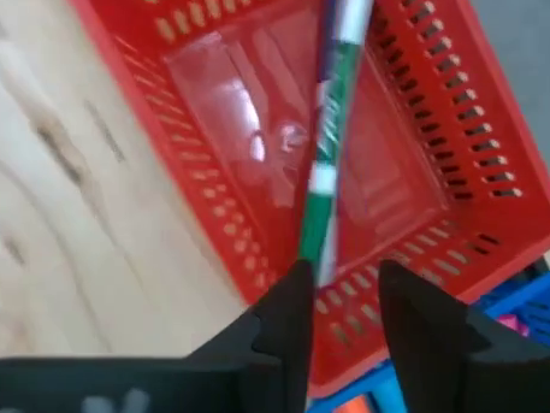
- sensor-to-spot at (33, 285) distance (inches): 6.8
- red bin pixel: (404, 167)
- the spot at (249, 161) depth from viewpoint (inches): 7.0
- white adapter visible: no
